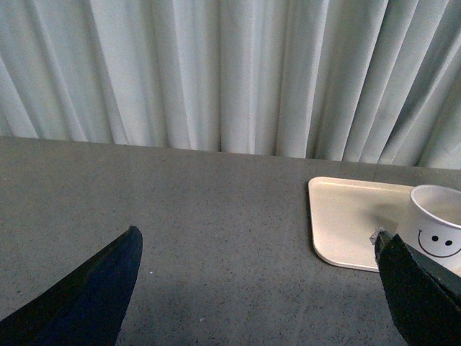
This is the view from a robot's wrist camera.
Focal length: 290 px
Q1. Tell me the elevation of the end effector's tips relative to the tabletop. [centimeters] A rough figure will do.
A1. The drop is 23 cm.

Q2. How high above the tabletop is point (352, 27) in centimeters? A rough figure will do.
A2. It's 28 cm up.

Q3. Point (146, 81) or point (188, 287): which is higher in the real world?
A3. It's point (146, 81).

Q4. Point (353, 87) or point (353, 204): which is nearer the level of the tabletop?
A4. It's point (353, 204).

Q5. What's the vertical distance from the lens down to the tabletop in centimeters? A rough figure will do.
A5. It's 30 cm up.

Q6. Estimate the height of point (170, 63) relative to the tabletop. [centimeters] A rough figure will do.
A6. It's 21 cm up.

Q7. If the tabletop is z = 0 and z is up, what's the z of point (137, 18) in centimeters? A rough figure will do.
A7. Its height is 29 cm.

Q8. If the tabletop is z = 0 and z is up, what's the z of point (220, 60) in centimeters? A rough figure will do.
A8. It's 21 cm up.

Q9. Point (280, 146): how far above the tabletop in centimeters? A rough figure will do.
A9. It's 3 cm up.

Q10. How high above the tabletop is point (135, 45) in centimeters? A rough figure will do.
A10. Its height is 24 cm.

